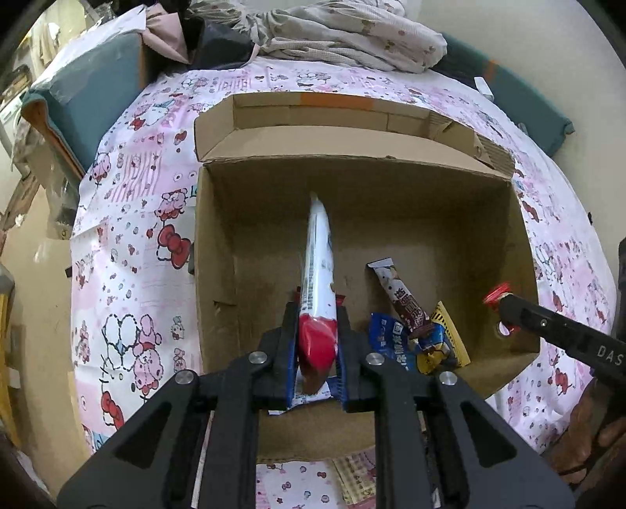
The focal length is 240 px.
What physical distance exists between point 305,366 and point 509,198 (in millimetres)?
246

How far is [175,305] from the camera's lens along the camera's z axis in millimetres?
214

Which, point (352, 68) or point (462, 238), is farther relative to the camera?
point (352, 68)

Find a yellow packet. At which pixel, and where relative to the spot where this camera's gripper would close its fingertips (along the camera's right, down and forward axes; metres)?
(449, 333), offset (0.131, 0.045, 0.067)

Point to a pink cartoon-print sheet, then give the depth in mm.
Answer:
(129, 234), 239 mm

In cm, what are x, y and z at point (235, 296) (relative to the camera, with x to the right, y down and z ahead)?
(-7.0, 4.0, 20.5)

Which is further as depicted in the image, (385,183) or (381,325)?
(381,325)

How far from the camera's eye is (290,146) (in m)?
0.153

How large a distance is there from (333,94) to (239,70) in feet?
1.584

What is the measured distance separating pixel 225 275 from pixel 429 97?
2.381 feet

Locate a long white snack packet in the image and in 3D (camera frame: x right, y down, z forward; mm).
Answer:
[319, 274], at (2, 10, 104)

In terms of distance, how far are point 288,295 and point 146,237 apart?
0.191 metres

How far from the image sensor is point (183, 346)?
0.644 ft

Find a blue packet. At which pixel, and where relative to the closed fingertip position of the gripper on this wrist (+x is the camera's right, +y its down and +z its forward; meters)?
(391, 336), offset (0.070, 0.042, 0.070)

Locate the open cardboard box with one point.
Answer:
[219,250]

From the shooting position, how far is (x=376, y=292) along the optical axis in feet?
0.744

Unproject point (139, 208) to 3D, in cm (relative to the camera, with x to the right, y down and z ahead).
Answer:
(-23.9, -5.8, 26.2)

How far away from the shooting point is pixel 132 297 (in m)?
0.207

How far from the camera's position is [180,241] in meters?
0.247

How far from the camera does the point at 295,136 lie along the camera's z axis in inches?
7.10

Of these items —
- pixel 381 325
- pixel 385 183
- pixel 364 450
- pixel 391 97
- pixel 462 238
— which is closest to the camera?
pixel 364 450

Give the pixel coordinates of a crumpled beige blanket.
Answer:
(352, 35)

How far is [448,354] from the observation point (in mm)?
181
